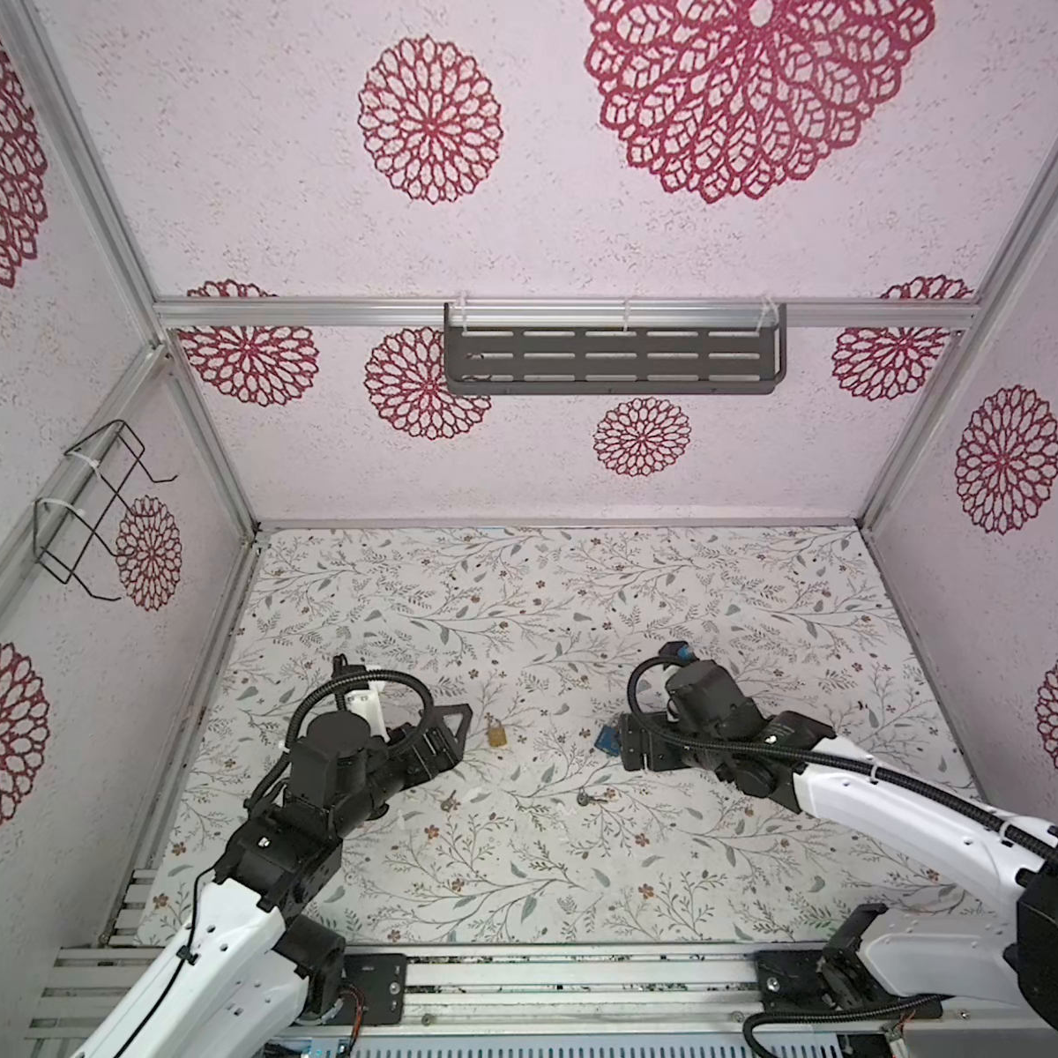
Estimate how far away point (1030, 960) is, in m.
0.438
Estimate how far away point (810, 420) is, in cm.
112.0
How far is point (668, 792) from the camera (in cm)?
90.7
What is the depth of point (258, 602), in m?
1.122
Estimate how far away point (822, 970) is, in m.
0.754
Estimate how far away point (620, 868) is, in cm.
84.3
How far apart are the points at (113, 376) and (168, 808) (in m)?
0.596
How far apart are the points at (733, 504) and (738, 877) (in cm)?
69.6
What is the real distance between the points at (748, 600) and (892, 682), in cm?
24.9
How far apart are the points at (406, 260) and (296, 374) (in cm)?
26.5
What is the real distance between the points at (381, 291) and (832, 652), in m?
0.886
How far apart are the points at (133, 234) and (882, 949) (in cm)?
121.6
